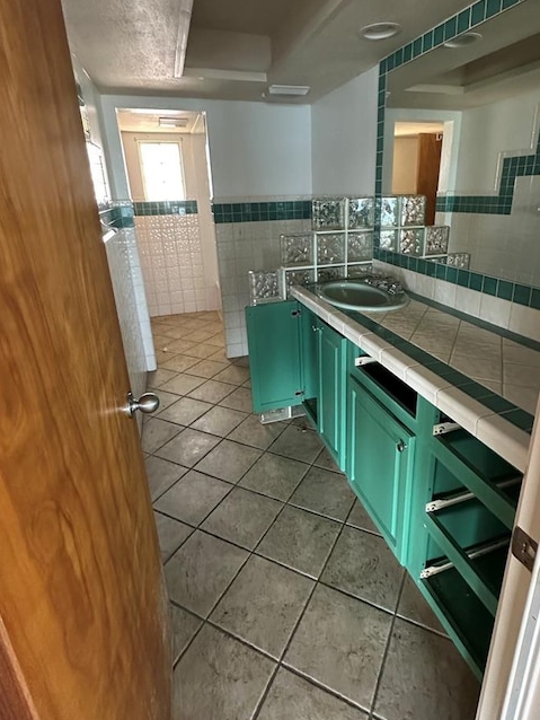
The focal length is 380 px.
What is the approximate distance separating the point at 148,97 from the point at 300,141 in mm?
1165

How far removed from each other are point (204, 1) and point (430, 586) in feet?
9.11

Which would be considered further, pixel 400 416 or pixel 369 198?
pixel 369 198

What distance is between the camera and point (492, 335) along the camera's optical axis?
4.59 feet

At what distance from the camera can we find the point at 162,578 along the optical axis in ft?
4.32

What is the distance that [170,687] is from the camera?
1283mm

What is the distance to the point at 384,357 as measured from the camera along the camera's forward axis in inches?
51.7

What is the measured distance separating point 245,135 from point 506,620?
123 inches

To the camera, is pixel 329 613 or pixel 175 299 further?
pixel 175 299

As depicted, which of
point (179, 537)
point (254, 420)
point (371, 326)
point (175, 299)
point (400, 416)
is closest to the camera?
point (400, 416)

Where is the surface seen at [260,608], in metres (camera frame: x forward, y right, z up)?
(1.52, -0.02, -0.88)

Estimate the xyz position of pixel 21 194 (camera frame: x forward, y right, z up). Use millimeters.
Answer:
(495, -313, 216)

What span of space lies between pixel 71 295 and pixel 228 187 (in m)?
2.57

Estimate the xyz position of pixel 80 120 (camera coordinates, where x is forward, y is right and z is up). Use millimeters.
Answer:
(844, -424, 548)

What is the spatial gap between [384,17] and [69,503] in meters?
1.88

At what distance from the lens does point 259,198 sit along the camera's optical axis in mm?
2981

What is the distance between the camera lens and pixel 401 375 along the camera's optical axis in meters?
1.21

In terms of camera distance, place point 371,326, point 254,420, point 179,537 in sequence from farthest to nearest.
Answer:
point 254,420
point 179,537
point 371,326

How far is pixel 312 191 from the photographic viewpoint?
3.01 metres

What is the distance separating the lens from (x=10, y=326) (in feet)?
1.49

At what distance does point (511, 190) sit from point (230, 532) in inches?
72.6

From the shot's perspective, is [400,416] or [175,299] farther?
[175,299]

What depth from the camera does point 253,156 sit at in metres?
2.87
